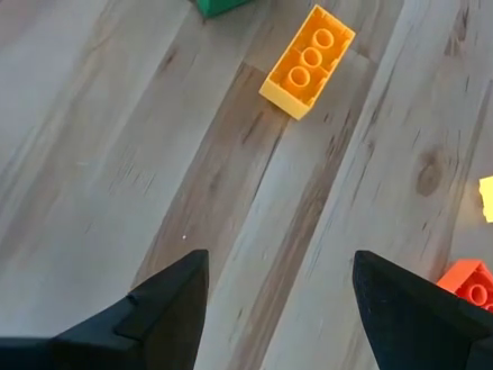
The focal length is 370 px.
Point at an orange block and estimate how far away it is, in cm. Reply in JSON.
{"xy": [308, 62], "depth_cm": 23.1}
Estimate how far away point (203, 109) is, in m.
0.226
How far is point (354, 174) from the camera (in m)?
0.244
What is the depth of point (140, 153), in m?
0.213
